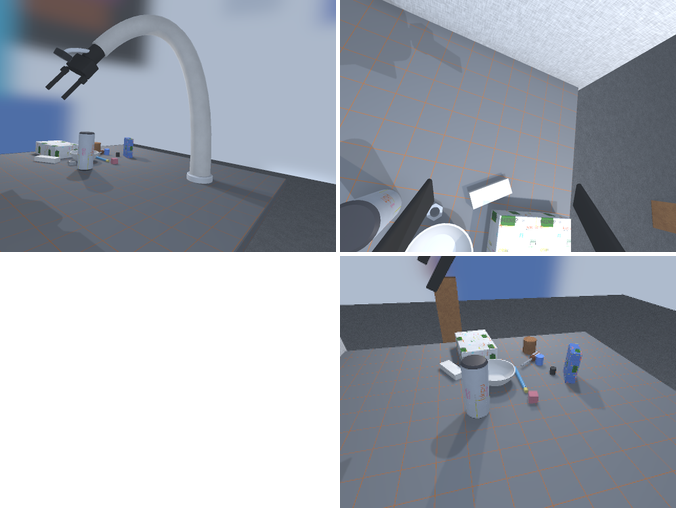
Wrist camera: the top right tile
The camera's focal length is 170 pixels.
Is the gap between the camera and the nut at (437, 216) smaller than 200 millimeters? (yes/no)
No
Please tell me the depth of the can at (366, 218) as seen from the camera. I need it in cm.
About 18.7 centimeters
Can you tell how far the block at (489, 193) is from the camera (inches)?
About 13.9 inches
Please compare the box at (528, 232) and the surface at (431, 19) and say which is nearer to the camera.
The box at (528, 232)
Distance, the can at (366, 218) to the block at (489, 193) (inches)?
About 8.1 inches
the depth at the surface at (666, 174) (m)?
About 1.905 meters
